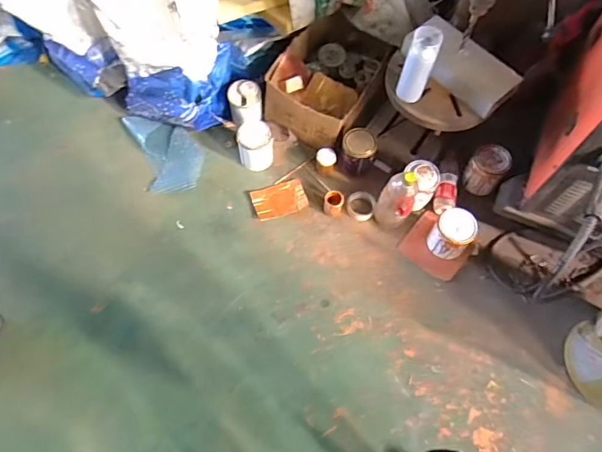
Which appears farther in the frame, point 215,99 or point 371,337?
point 215,99

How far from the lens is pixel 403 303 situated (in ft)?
4.316

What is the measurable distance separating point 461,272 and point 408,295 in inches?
6.83

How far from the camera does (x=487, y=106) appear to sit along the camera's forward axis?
1159 millimetres

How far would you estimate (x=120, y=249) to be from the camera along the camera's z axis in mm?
1344

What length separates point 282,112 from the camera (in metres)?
1.436

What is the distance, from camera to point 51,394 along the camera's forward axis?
1.189m

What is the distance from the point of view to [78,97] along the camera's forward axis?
154.6 centimetres

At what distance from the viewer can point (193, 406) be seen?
3.900 ft

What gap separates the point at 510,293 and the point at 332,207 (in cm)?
55.6

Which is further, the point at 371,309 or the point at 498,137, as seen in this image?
the point at 498,137

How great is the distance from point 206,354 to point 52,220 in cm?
61.7

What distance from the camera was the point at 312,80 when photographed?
146.9cm

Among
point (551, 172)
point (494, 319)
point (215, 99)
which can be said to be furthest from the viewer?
point (215, 99)

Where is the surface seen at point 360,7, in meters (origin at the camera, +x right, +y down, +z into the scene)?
(0.179, -0.657, 1.389)

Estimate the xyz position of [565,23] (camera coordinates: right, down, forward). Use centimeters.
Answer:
(66.1, -50.8, 119.0)

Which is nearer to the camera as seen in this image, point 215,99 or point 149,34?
point 149,34

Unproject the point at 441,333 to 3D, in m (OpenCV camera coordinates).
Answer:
(0.382, 0.292, 1.281)

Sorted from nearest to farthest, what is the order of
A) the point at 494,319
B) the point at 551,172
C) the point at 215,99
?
the point at 551,172
the point at 494,319
the point at 215,99

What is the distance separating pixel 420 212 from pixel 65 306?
107.3cm

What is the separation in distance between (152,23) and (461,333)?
1.205 metres

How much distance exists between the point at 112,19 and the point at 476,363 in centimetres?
135.0

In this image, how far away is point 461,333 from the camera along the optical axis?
1292 millimetres
